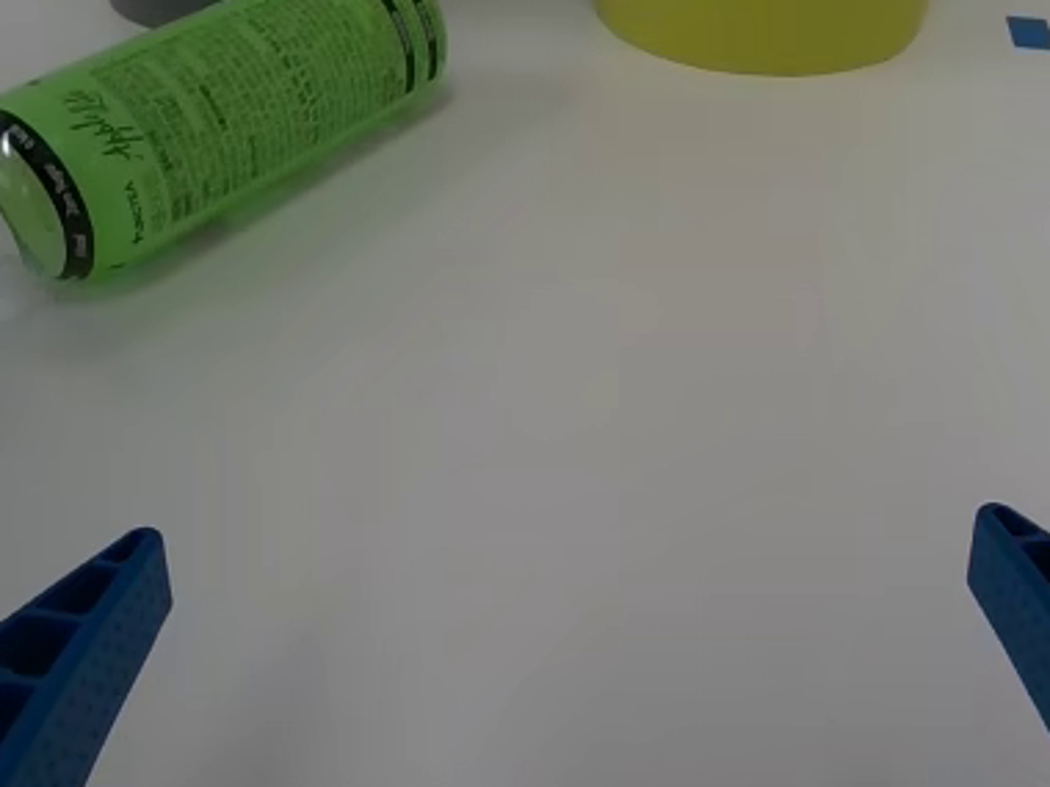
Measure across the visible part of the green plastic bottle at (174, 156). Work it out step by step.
Actual size: about 6.1 cm
Edge pixels: (125, 41), (203, 224)
Apparent size = sqrt((203 - 125)^2 + (224 - 41)^2) = 199 px
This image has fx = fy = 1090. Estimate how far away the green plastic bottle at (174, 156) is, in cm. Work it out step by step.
Distance from the camera = focal length * actual size / apparent size = 1090 * 6.1 / 199 = 33.4 cm
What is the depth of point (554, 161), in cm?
40.8
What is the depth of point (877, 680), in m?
0.230
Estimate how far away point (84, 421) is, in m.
0.292
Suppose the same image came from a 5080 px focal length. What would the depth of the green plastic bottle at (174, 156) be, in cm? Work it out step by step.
Distance from the camera = focal length * actual size / apparent size = 5080 * 6.1 / 199 = 155.7 cm
